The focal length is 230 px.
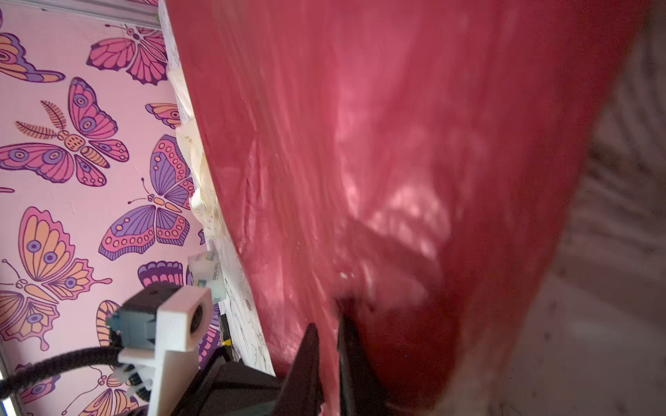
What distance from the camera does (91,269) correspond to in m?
0.516

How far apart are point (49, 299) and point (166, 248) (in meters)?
0.214

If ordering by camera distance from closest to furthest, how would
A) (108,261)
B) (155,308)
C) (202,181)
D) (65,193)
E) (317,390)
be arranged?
(317,390) → (155,308) → (202,181) → (65,193) → (108,261)

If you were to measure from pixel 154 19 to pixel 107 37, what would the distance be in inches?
4.20

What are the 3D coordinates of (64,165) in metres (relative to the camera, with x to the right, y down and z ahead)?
(-0.547, -0.073, 0.487)

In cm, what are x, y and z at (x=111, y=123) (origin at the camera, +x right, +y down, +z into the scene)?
(-48.6, -16.7, 52.7)

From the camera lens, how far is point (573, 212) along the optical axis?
52mm

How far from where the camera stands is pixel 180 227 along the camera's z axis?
61.3 centimetres

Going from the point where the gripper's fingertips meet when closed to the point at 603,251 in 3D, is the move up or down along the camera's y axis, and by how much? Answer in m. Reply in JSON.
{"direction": "up", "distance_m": 0.041}

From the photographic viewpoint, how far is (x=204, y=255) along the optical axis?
47.5 centimetres

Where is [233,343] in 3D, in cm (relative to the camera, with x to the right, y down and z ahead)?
(-20.3, 28.8, 50.9)

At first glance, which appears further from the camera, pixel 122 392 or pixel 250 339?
pixel 122 392

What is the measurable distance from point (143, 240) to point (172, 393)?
528mm

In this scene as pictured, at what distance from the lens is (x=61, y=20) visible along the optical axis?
1.571ft

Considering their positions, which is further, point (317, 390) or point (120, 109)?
point (120, 109)

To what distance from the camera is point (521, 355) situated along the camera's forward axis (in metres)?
0.065

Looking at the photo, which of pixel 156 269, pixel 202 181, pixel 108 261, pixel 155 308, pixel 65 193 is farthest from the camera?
pixel 156 269

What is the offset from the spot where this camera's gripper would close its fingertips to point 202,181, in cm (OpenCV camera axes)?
(-18.6, -8.0, 25.7)

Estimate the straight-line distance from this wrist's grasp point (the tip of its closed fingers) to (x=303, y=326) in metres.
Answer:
0.055

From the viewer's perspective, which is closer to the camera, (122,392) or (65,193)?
(65,193)

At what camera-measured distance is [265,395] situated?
172mm

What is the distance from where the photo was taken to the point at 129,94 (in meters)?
0.544

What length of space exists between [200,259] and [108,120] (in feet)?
1.215

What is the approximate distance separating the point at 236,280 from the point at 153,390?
223mm

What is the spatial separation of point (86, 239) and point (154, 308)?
553 millimetres

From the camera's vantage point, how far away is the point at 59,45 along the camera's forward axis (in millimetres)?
478

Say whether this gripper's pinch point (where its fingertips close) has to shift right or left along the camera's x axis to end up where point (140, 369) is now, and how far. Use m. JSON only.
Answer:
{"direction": "left", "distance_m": 0.128}
